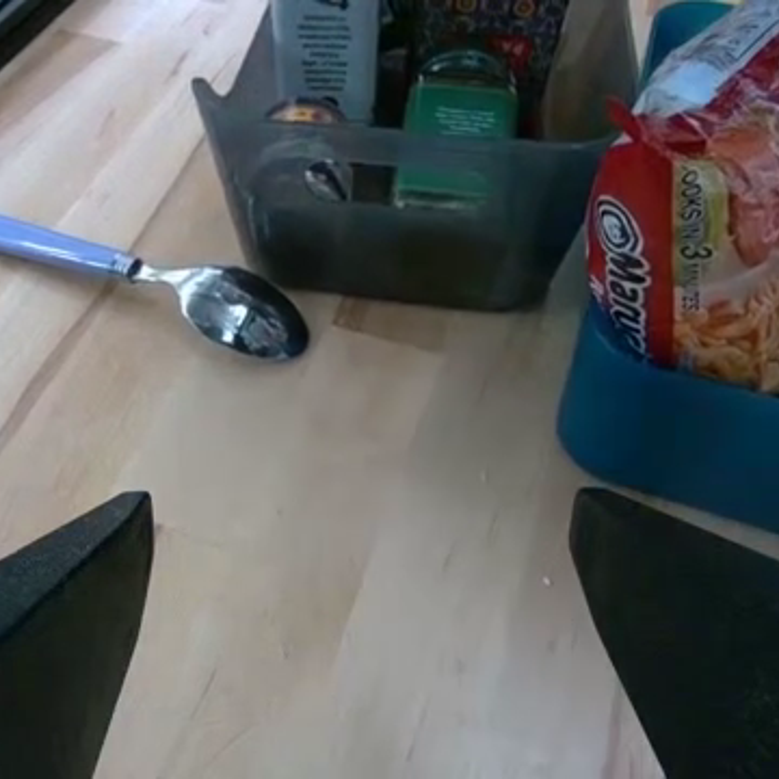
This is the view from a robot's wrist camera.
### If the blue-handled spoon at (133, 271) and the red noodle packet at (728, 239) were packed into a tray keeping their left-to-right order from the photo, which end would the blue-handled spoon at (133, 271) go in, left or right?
left

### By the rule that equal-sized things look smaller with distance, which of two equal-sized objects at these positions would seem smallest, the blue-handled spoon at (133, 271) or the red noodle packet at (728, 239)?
the blue-handled spoon

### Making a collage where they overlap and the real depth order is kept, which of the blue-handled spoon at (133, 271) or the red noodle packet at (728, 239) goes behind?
the blue-handled spoon

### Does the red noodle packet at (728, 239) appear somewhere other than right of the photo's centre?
no

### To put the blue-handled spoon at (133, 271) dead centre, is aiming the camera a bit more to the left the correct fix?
yes

